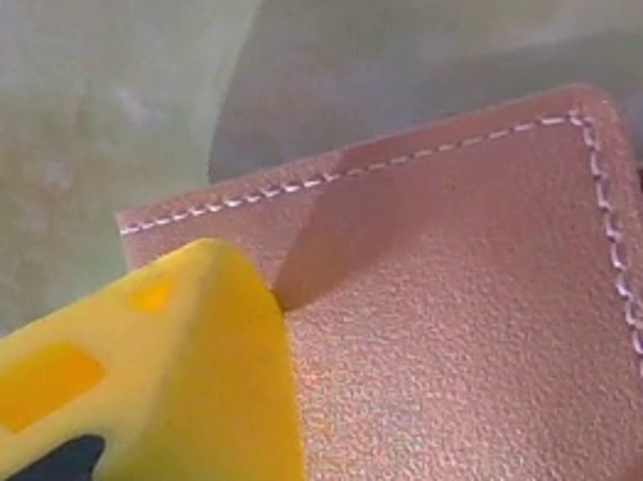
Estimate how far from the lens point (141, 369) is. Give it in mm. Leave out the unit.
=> 87
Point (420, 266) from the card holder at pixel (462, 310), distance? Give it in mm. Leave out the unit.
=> 7
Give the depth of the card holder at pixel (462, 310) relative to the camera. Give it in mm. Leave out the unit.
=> 103
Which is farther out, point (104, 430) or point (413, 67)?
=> point (413, 67)
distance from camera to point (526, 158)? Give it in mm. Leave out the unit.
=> 95
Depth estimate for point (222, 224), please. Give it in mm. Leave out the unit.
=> 119
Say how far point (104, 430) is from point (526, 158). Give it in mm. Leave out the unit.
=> 47
